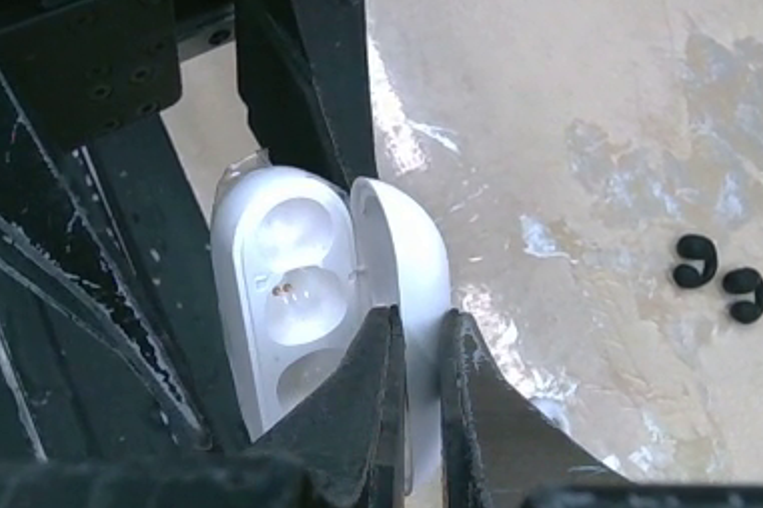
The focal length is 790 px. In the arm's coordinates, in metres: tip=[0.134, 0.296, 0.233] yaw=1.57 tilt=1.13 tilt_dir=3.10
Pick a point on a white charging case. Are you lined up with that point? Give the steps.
White charging case: at (303, 261)
Spot straight below the gripper: (385, 387)
Error right in the picture ≈ -0.024 m
Error up in the picture ≈ 0.011 m
Picture right, in the arm's axes = (cos(yaw), sin(yaw)) = (cos(1.57), sin(1.57)) = (0.001, 1.000)
Picture up, in the arm's axes = (-sin(yaw), cos(yaw)) = (-1.000, 0.001)
Move = error right × picture right + error up × picture up = -0.024 × (0.001, 1.000) + 0.011 × (-1.000, 0.001) = (-0.011, -0.024) m
New position = tip + move = (0.134, 0.296) + (-0.011, -0.024) = (0.123, 0.272) m
Distance to move = √((-0.011)² + (-0.024)²) = 0.026 m
Lined up (within 0.02 m)? 0.026 ≥ 0.02, so no
